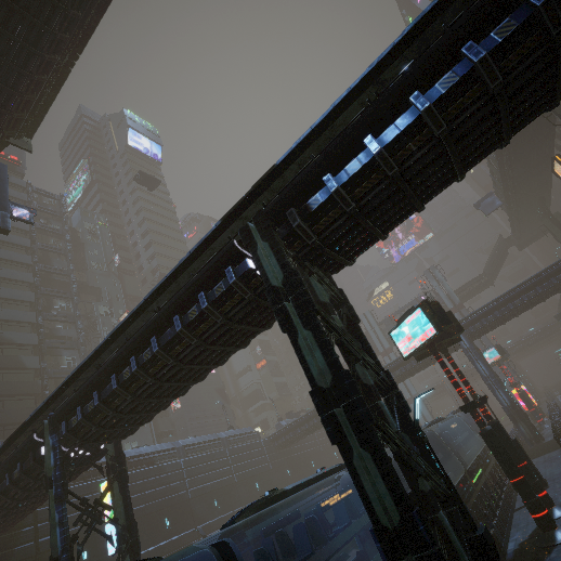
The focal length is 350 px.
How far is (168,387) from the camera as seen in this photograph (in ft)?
45.0

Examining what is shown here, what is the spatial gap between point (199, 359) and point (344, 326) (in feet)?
18.5

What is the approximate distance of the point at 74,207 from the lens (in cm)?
7933

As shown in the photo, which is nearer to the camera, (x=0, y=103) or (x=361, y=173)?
(x=361, y=173)

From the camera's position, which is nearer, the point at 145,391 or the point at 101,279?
the point at 145,391

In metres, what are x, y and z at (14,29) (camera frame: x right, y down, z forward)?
(-12.60, -11.88, 18.10)

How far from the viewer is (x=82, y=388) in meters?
14.2

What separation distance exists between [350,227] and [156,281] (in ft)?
189

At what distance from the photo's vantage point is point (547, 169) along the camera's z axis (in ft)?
126

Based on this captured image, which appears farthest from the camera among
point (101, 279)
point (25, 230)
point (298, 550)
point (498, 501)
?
point (101, 279)

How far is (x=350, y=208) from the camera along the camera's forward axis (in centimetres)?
898

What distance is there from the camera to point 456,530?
7.74 meters

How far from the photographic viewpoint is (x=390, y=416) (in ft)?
31.2

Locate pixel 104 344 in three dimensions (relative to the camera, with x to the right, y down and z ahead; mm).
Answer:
(-6472, 2418, 13147)

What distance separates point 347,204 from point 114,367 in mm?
10521

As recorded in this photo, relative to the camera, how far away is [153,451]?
107ft

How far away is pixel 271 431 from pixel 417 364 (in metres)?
49.0

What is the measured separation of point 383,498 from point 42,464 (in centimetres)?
1641

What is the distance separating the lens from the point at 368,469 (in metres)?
7.05

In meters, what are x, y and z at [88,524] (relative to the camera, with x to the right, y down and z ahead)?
(-8.28, 10.59, 14.96)

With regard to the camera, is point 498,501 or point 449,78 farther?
point 498,501

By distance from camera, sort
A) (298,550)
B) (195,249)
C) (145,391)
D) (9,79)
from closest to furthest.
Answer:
(298,550)
(195,249)
(145,391)
(9,79)

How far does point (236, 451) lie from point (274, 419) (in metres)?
40.1
